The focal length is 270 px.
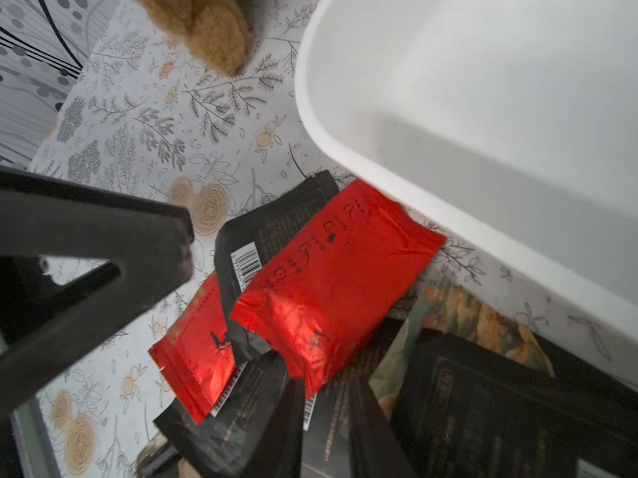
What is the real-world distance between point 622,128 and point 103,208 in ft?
0.611

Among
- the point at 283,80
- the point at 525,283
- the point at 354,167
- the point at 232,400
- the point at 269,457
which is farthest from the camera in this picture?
the point at 283,80

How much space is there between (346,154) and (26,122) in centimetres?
57.6

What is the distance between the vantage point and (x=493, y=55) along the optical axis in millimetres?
137

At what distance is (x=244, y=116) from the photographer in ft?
0.707

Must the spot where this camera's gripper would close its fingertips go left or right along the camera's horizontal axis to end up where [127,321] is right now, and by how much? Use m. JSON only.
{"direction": "left", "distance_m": 0.052}

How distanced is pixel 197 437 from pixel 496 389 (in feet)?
0.470

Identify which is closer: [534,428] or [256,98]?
[534,428]

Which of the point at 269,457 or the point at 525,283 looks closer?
the point at 269,457

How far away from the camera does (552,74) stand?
123 millimetres

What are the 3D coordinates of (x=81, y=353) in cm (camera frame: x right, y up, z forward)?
(-5.6, -2.5, 6.5)

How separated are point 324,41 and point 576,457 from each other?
0.559 ft

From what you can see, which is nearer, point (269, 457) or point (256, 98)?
point (269, 457)

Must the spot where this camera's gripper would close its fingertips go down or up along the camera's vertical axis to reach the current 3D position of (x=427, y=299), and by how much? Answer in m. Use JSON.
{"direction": "up", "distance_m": 0.024}

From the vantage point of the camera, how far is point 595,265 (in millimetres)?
104

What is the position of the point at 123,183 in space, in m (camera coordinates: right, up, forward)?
(-0.194, 0.052, 0.271)

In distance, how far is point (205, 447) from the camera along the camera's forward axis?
13.8 centimetres

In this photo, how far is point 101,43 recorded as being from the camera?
0.368m

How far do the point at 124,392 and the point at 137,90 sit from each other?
0.921 ft

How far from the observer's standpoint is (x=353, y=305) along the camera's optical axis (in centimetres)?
11.7

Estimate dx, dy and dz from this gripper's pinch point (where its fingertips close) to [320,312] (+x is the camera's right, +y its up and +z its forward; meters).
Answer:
(-0.002, 0.021, 0.021)

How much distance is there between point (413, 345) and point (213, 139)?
20.8 cm

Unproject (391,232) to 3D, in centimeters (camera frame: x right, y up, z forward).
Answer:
(3.6, 0.3, 13.2)

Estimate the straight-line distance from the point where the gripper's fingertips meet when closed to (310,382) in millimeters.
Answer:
23

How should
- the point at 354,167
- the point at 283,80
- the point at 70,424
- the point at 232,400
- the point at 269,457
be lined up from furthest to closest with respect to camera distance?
the point at 70,424 > the point at 283,80 > the point at 232,400 > the point at 354,167 > the point at 269,457

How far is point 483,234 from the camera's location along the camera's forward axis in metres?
0.068

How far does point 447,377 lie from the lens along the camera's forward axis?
108 mm
